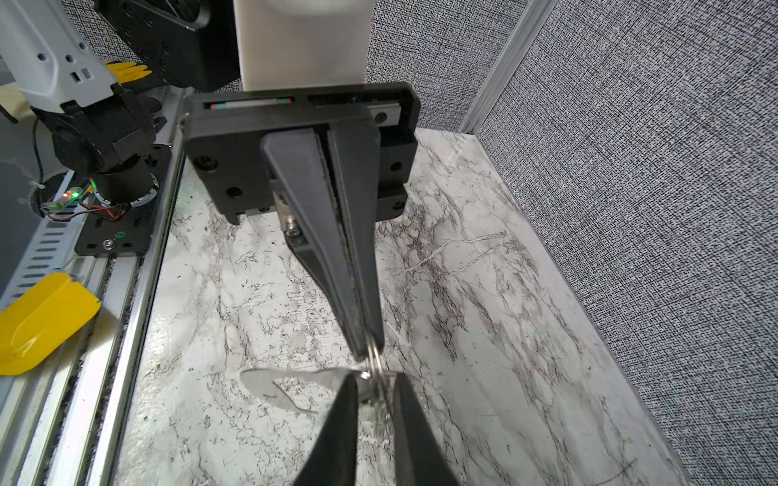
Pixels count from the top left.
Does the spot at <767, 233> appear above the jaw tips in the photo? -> Yes.
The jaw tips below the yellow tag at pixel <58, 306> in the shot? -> Yes.
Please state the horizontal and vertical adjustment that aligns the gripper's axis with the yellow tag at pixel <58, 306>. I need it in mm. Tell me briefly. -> Move 334 mm to the left and 107 mm down.
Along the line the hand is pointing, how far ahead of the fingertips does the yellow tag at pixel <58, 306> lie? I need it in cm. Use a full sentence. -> Moving straight along its axis, the tool tip reaches the level of the yellow tag at pixel <58, 306> after 16.5 cm.
